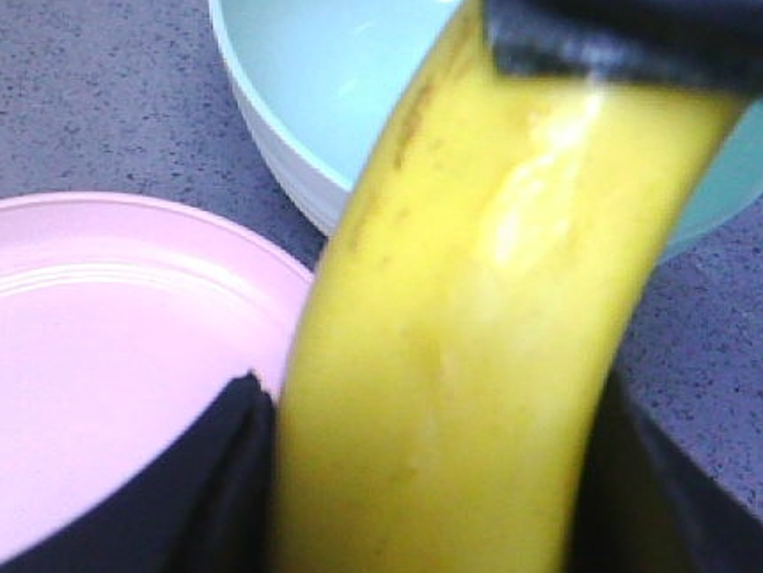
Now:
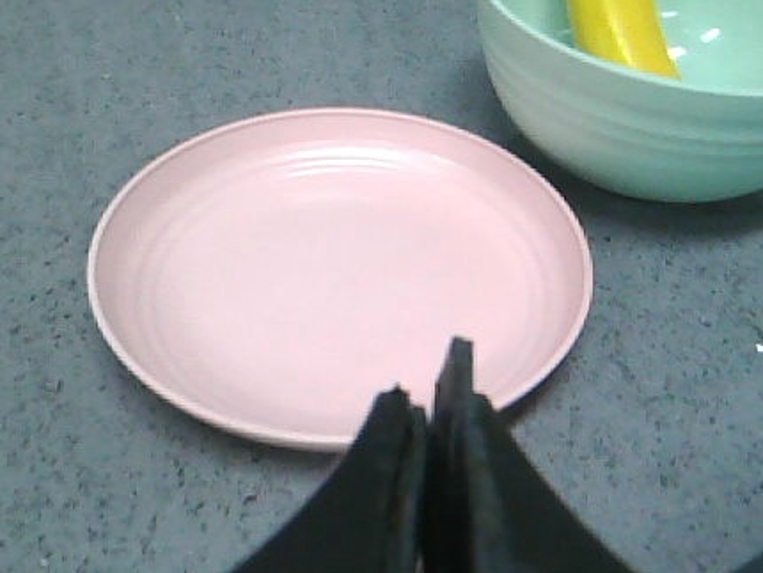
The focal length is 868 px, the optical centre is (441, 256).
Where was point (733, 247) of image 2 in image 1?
hidden
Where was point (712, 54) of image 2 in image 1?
hidden
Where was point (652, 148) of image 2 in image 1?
hidden
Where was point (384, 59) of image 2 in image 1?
[137, 41]
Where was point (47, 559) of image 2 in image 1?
out of view
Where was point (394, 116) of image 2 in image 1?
[135, 202]
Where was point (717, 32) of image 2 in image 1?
hidden
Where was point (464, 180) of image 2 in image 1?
[238, 294]
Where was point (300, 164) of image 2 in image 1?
out of view
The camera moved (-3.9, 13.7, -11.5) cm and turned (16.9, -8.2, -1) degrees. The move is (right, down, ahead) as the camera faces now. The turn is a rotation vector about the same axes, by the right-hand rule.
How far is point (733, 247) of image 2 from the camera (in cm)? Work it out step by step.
Match in image 1: hidden, so can't triangulate
Depth by eye ~ 40.7 cm
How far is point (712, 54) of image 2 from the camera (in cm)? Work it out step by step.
Match in image 1: hidden, so can't triangulate
Depth by eye ~ 48.2 cm
